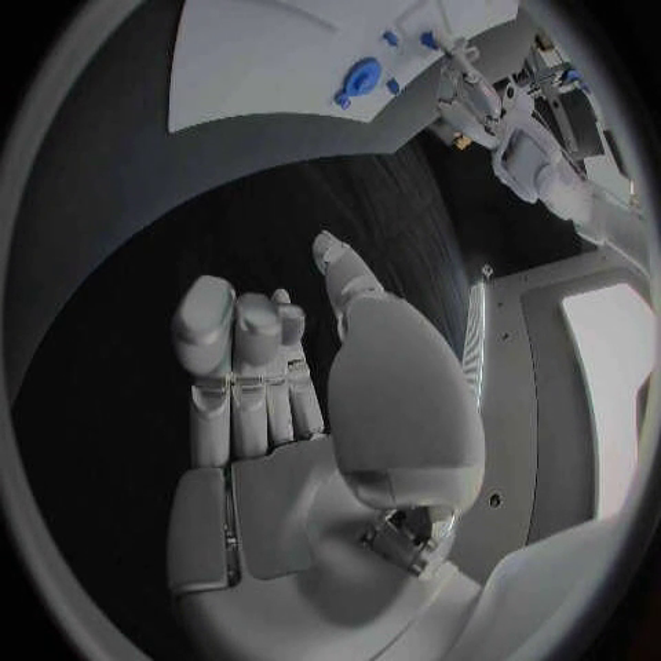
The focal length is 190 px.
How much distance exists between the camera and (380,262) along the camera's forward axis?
1053 mm

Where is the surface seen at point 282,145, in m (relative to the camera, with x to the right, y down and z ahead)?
(-0.070, -0.249, 0.248)

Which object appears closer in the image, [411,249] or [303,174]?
[303,174]

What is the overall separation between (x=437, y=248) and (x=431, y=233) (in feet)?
0.529

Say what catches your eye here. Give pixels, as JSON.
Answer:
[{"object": "board", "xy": [263, 62]}]

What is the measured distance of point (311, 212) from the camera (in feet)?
2.492

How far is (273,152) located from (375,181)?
3.696 feet

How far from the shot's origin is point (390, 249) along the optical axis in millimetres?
1134

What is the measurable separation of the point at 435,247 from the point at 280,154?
1.986 m

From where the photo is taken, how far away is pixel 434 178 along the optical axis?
2052mm

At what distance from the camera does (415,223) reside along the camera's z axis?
1432 millimetres

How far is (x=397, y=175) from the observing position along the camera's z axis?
1.334 m

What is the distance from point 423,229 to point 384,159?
65.0cm

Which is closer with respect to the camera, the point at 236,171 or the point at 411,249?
the point at 236,171

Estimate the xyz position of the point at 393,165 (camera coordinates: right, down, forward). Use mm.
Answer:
(595, -1148, 1312)

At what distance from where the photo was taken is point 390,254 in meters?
1.131

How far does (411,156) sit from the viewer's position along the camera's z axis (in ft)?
5.357

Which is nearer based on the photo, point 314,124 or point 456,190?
point 314,124
